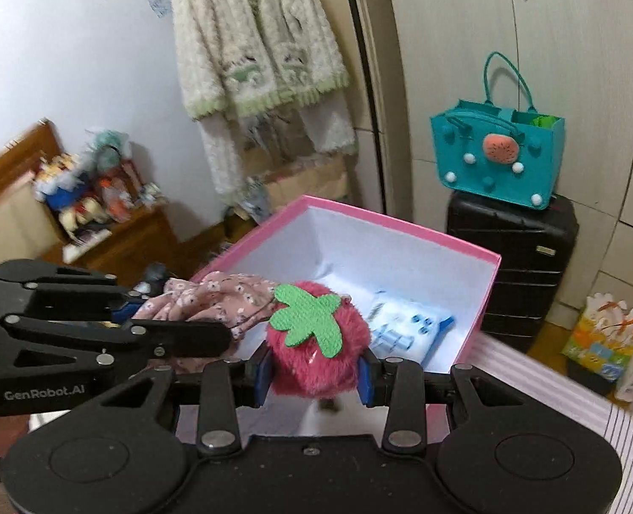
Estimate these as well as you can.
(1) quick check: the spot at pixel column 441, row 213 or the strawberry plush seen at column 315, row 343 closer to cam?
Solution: the strawberry plush seen at column 315, row 343
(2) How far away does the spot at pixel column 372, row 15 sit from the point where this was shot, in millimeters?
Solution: The camera is 825 mm from the spot at pixel column 372, row 15.
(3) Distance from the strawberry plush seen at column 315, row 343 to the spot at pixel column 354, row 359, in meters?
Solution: Looks like 0.017 m.
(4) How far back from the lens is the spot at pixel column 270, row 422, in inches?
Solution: 9.8 in, roughly.
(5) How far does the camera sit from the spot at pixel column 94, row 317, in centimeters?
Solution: It's roughly 14.0 cm from the lens.
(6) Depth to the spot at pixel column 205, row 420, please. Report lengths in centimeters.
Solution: Looks like 5.9 cm.
